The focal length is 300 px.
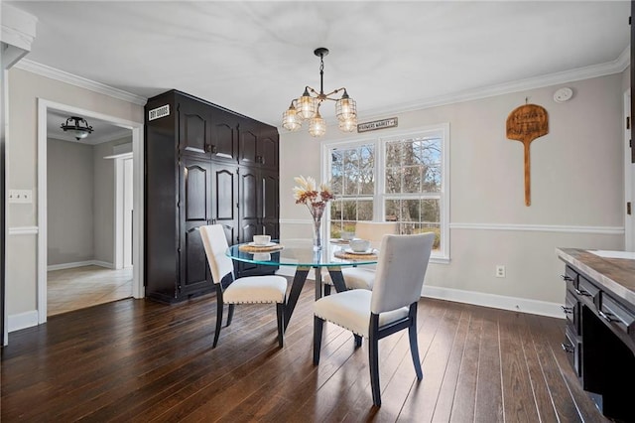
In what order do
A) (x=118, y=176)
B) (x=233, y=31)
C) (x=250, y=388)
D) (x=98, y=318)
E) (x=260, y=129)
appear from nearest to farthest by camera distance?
1. (x=250, y=388)
2. (x=233, y=31)
3. (x=98, y=318)
4. (x=260, y=129)
5. (x=118, y=176)

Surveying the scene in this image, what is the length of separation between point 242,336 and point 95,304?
6.64 ft

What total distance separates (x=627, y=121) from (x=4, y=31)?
4893 mm

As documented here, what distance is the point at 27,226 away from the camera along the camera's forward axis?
273 cm

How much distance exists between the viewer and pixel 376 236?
3.18 meters

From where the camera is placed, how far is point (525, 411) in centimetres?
161

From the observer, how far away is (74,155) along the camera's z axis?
5.54 meters

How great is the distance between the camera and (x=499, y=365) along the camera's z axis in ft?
6.79

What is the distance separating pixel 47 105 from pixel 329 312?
3.27 meters

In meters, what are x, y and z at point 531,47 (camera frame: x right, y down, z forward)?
(1.75, -1.35, 2.46)

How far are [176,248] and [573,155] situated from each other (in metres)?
4.21

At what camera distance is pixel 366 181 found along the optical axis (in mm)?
4188

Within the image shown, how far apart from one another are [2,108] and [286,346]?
110 inches

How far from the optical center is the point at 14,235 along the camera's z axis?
2652mm

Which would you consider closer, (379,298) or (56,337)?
(379,298)

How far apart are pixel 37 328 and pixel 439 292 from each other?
4080 mm

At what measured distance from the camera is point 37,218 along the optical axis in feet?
9.14

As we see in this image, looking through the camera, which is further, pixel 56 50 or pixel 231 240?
pixel 231 240

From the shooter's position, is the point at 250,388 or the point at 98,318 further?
the point at 98,318

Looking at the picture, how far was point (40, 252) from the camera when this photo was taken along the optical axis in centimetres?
280

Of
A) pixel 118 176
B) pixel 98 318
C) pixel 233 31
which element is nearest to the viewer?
pixel 233 31

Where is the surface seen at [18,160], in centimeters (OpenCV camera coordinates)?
(-268, -46, 269)

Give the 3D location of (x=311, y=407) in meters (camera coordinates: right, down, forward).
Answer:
(-0.04, 1.07, 1.64)
